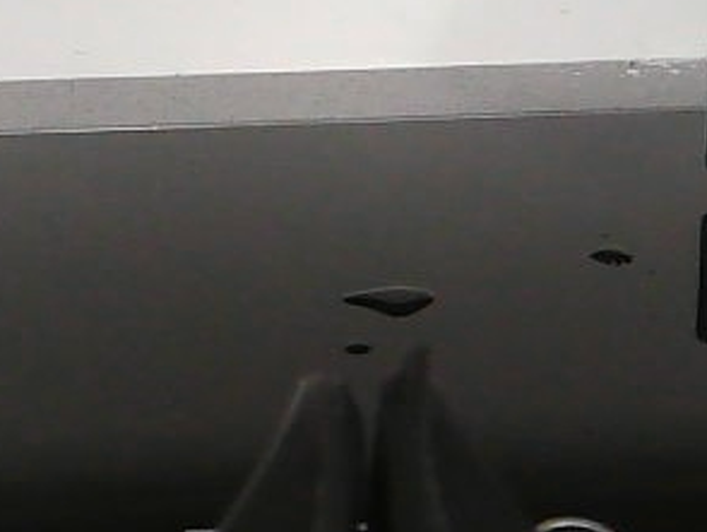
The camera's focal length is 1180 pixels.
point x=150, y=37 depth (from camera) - 57.8cm.
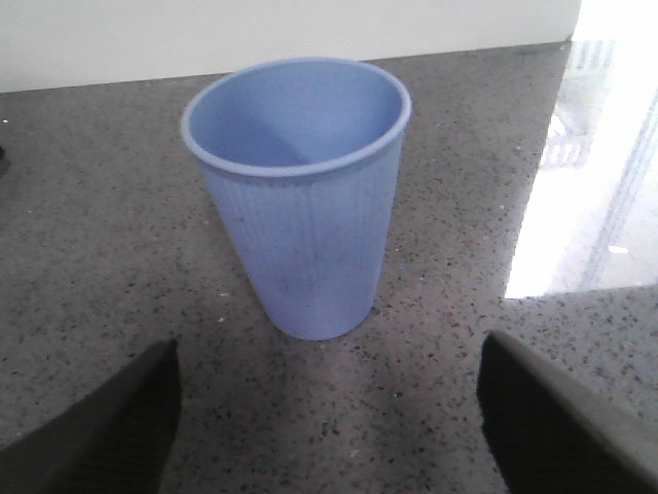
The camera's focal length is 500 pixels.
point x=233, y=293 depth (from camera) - 25.8cm.
